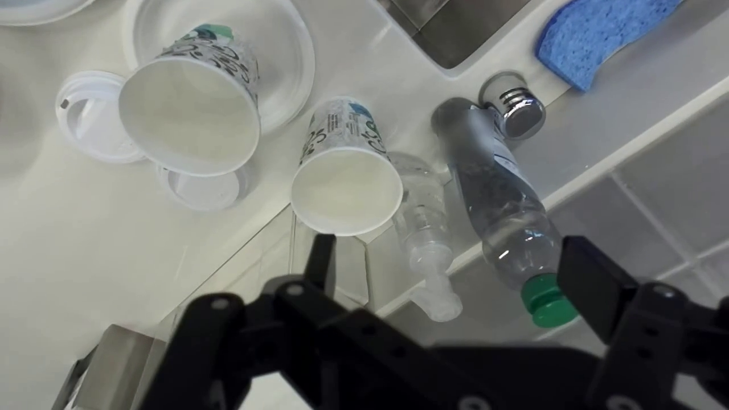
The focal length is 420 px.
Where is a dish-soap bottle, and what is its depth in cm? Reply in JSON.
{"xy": [520, 237], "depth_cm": 28.1}
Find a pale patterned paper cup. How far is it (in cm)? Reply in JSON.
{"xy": [188, 97], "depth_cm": 33.8}
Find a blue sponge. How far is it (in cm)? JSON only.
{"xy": [593, 26], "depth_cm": 35.2}
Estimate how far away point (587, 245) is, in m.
0.146
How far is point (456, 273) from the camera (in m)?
0.385
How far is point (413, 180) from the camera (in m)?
0.410
